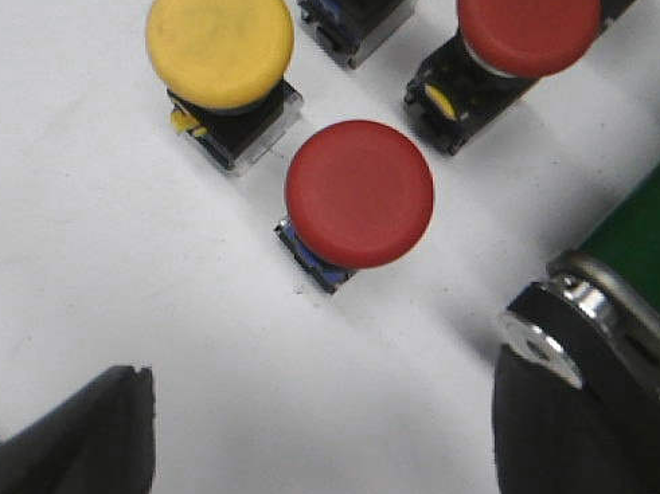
> In the camera image, the yellow button at pixel (221, 30) is present on which side of the red button at pixel (358, 184): right or left?
Left
> To bring the yellow button at pixel (221, 30) into the middle of the view after focusing on the red button at pixel (358, 184), should I tell the operator to pan left or right?
Left
> Viewing this photo on a small screen that starts at the top and scrolls down, which of the yellow button at pixel (221, 30) or the red button at pixel (358, 184) comes into view first?
The yellow button
